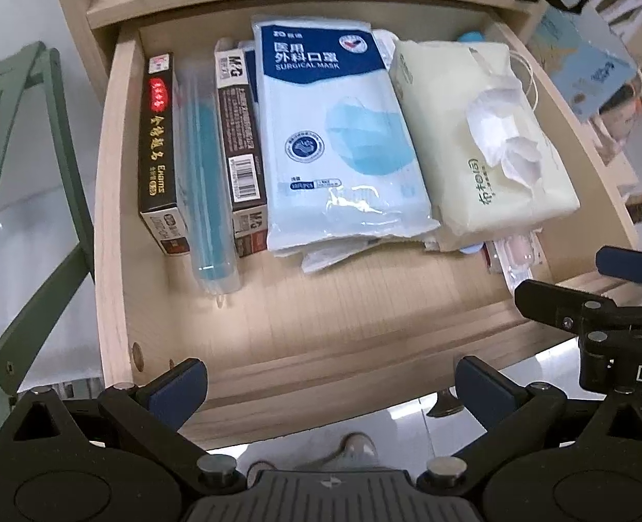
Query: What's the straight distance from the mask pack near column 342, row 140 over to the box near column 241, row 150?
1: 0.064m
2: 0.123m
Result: 1
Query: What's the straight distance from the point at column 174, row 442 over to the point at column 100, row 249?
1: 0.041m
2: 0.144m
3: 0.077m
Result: 2
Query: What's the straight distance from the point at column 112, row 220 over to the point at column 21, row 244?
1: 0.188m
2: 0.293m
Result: 2
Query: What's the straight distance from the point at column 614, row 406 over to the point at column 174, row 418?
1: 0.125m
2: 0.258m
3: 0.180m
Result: 1
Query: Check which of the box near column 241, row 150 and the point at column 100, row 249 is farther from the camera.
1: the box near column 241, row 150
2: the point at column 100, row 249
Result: 1
